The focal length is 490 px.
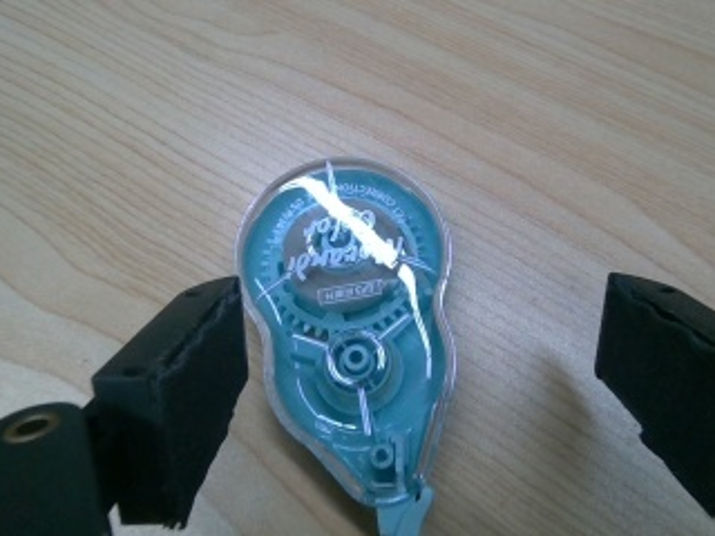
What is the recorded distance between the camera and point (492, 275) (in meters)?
0.123

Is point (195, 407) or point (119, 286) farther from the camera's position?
point (119, 286)

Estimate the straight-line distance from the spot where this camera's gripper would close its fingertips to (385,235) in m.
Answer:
0.016

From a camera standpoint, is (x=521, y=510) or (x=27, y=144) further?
(x=27, y=144)

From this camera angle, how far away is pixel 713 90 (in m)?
0.144

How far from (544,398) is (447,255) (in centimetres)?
3.9

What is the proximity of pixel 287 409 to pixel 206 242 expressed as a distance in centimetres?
5.4

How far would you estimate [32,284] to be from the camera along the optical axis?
13.2cm

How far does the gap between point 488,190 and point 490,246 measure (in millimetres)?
18

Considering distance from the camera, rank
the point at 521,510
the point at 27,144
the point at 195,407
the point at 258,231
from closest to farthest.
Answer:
the point at 195,407 < the point at 521,510 < the point at 258,231 < the point at 27,144

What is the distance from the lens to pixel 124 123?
0.155 m

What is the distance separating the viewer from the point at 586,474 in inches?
3.99

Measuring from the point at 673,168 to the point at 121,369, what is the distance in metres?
0.144

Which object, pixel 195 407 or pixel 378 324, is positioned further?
pixel 378 324

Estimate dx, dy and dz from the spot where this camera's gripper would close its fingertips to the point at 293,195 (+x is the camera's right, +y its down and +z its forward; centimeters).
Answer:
(-3.0, -2.4, 0.9)

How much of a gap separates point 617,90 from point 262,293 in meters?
0.124

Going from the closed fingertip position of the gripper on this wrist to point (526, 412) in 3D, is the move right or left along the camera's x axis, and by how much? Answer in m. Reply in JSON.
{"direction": "right", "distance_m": 0.024}

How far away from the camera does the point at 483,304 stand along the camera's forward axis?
12.0 cm

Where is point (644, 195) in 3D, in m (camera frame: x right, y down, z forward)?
(0.079, -0.020, 0.130)

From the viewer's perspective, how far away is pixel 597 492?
10.0cm

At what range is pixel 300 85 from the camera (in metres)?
0.157

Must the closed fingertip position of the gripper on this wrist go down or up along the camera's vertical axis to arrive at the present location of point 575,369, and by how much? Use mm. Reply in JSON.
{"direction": "down", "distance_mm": 17}

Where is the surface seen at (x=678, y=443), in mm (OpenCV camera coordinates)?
(48, 26, 70)

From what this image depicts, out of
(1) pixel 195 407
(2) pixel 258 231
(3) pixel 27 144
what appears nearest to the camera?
(1) pixel 195 407

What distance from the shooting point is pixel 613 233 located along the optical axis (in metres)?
0.126

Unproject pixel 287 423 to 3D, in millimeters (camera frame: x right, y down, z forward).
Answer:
(-15, 33, 104)

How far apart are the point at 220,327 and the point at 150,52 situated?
13.1cm
